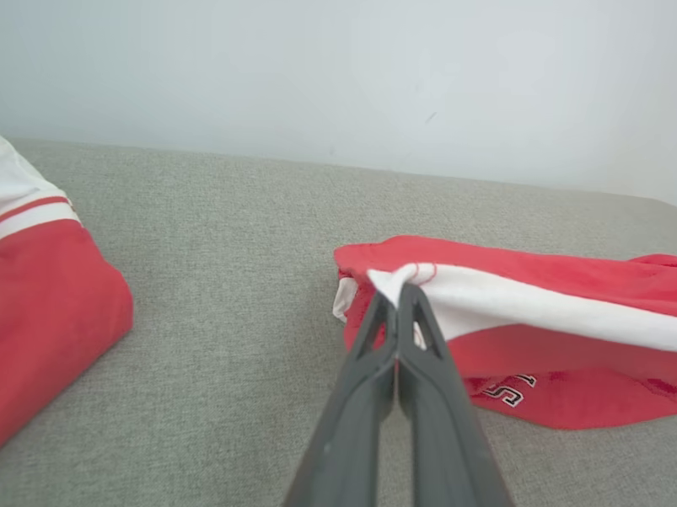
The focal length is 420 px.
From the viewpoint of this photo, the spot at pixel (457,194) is 37 centimetres away.
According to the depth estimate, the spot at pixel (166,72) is 42 centimetres from the camera.
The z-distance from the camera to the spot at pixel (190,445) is 17 centimetres.
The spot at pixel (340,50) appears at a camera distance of 44 centimetres.
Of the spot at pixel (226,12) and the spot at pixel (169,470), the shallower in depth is the spot at pixel (169,470).
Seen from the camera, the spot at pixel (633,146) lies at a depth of 62 centimetres.
